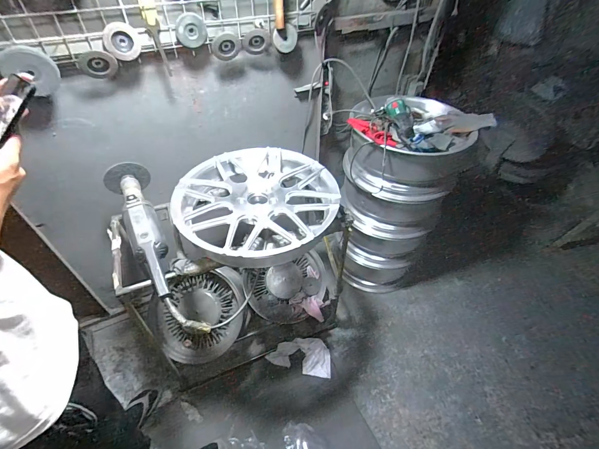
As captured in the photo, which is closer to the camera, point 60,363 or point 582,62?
point 60,363

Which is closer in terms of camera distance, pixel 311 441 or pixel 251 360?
pixel 311 441

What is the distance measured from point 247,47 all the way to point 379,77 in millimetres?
654

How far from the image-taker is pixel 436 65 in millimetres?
1813

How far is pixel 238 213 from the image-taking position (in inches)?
35.24

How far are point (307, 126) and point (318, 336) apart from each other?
36.10 inches

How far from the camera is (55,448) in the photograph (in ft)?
3.338

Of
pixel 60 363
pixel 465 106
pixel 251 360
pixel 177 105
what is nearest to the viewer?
pixel 60 363

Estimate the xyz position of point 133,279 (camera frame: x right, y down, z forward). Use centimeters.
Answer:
(-66.3, 22.1, 121.6)

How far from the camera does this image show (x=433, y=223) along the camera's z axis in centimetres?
130.2

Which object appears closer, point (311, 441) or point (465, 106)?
point (311, 441)

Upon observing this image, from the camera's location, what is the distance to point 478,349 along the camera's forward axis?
1290mm

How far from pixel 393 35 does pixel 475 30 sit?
0.786m

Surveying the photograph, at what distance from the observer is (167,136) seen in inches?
42.44

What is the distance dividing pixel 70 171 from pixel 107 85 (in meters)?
0.318

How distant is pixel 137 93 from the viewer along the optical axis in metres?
0.954

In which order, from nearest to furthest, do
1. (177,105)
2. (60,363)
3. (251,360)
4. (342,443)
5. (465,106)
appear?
(60,363)
(177,105)
(342,443)
(251,360)
(465,106)

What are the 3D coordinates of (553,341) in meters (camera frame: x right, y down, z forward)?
(1.011, 0.466, 1.208)

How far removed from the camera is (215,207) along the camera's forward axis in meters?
0.892

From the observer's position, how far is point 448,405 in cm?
117.4

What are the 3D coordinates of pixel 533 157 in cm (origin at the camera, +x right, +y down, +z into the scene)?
(111.6, -32.0, 144.9)

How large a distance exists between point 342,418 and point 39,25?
1.522 meters

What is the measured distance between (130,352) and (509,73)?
7.750 feet
